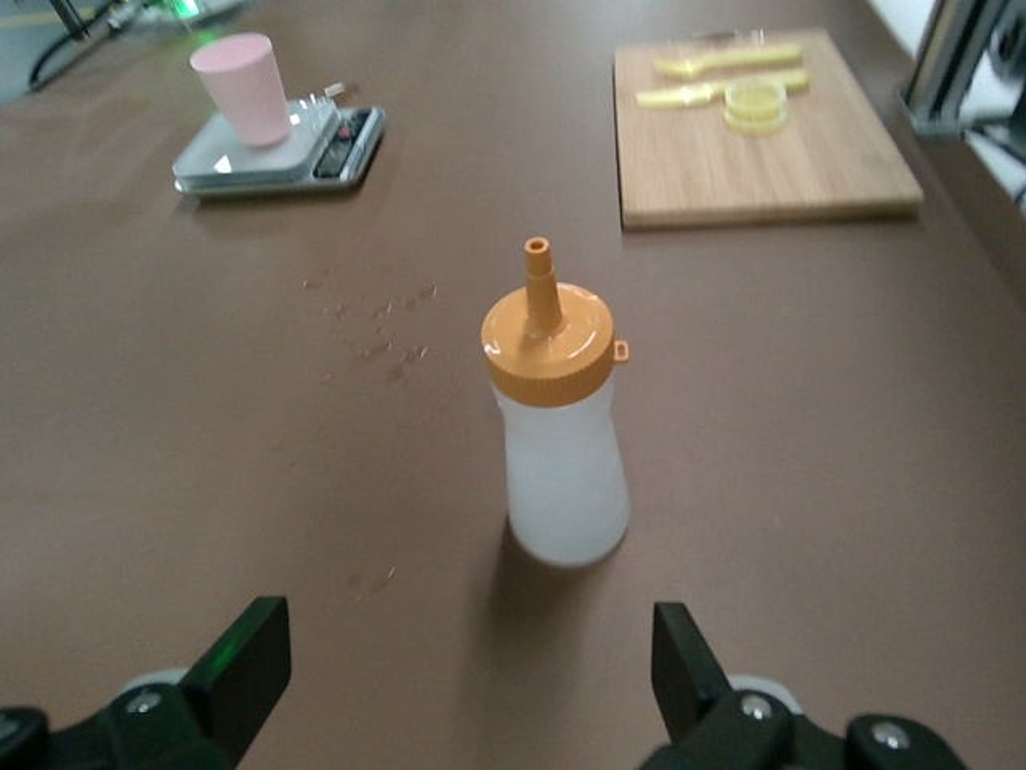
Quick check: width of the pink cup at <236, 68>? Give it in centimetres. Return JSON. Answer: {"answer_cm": 6.4}
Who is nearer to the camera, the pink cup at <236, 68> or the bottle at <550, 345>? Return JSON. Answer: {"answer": "bottle"}
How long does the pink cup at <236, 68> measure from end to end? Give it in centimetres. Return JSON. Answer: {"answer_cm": 10.8}
